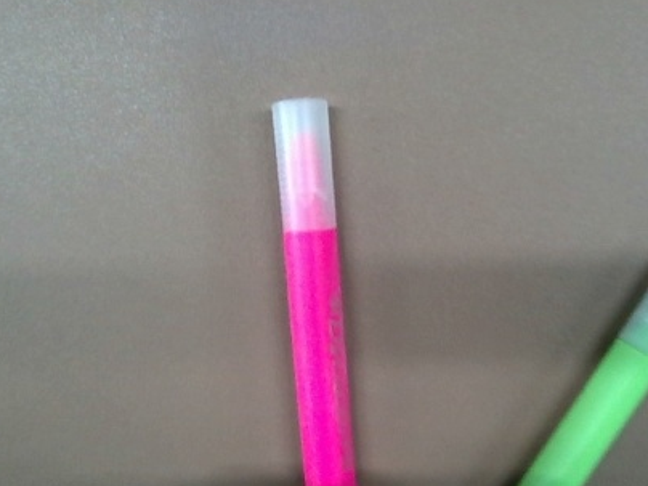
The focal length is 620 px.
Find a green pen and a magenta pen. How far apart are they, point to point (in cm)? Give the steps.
Green pen: at (600, 425), depth ≈ 18.1 cm
Magenta pen: at (319, 323), depth ≈ 17.6 cm
Gap in the image plane ≈ 8.7 cm
Depth gap = 18.1 - 17.6 = 0.5 cm
Total distance = √(gap in the image plane² + depth gap²) = √(8.7² + 0.5²) = 8.7 cm
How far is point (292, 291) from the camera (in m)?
0.177
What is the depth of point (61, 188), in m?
0.182
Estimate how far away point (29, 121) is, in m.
0.178
